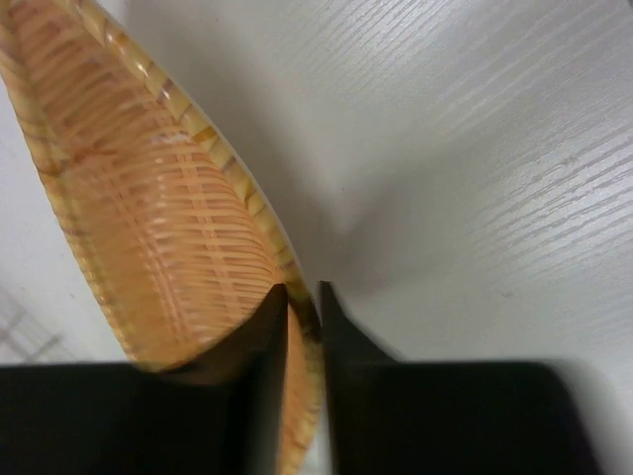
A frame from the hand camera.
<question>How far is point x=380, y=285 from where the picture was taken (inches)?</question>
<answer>6.2</answer>
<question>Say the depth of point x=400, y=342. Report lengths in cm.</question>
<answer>17.0</answer>
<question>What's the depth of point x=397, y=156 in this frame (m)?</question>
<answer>0.129</answer>
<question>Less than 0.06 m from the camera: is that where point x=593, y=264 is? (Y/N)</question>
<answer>N</answer>
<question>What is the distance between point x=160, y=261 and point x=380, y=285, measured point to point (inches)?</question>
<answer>4.0</answer>
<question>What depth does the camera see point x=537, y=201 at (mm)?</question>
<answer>120</answer>
